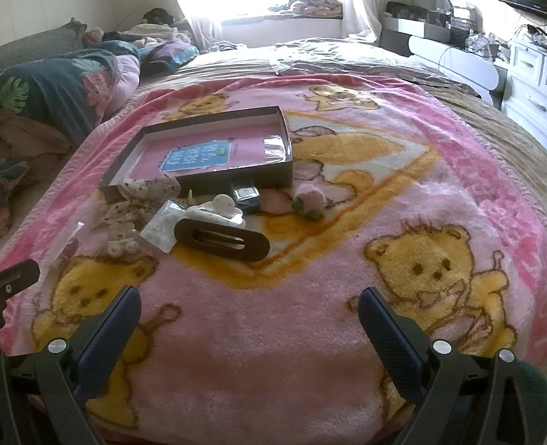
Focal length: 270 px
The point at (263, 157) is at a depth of 17 in.
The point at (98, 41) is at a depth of 55 in.
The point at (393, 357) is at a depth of 3 in.
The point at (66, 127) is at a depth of 19 in.
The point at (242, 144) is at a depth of 18 in.
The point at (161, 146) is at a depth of 20 in.
